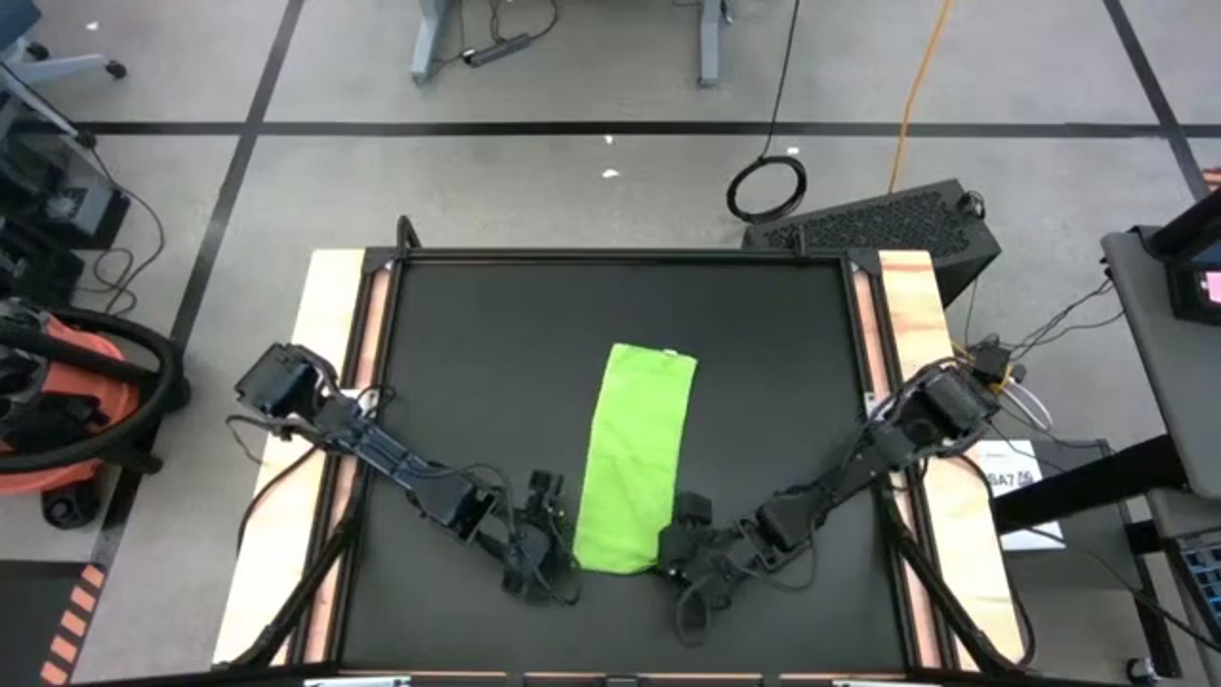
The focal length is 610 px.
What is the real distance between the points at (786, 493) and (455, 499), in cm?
41.5
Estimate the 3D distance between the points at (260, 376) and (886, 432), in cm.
68.4
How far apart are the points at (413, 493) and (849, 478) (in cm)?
51.5
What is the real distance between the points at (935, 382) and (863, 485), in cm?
13.9
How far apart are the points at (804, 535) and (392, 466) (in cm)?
50.2
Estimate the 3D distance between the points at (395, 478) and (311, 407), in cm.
16.2
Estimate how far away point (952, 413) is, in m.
0.66
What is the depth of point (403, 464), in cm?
72.1
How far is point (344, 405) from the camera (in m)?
0.67
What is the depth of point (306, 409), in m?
0.77
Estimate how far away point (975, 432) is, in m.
0.65
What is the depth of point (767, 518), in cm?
77.0
